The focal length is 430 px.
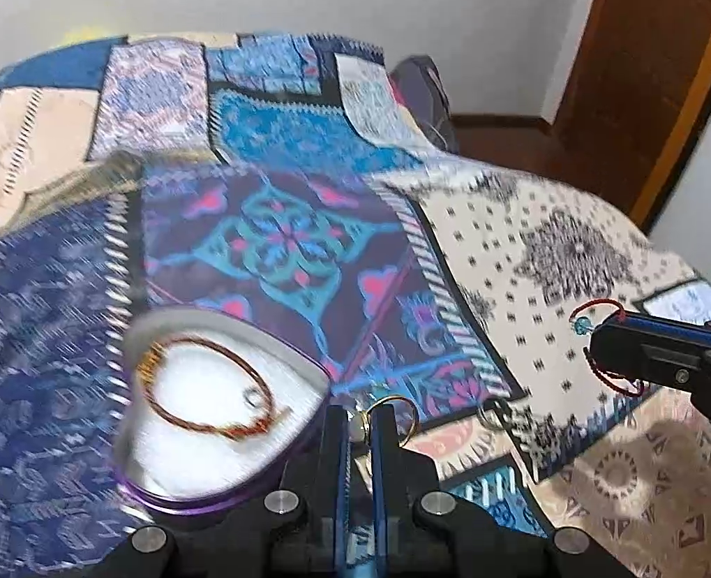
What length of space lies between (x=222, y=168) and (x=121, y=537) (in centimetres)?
27.7

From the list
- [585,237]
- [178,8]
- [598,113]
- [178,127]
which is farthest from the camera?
[598,113]

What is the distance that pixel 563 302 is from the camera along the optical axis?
27.7cm

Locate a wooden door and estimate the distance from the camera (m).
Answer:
[675,22], 1.156 m

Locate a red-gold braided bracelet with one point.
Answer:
(205,380)

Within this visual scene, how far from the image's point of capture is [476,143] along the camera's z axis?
1.861m

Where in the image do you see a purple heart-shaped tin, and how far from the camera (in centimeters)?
(192, 493), 14.4 centimeters

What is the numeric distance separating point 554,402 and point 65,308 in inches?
11.72

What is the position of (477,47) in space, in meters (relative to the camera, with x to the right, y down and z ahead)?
(0.529, -1.069, 1.626)

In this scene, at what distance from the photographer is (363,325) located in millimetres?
253

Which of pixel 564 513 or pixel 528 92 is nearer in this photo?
pixel 564 513

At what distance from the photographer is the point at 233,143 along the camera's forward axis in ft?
1.730

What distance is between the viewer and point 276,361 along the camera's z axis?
199mm

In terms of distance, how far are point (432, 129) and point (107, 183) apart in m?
1.302

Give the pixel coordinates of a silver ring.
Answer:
[485,415]

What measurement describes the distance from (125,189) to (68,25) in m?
1.211

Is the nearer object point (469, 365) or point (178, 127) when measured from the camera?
point (469, 365)

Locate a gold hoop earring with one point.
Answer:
[400,404]

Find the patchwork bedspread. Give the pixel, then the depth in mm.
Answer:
(291, 238), 272 mm

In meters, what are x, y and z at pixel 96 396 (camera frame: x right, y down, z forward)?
(-0.131, 0.053, 0.183)

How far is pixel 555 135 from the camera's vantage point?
2.008 metres

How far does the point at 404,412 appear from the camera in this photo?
21.9cm

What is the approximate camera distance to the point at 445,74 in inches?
66.37
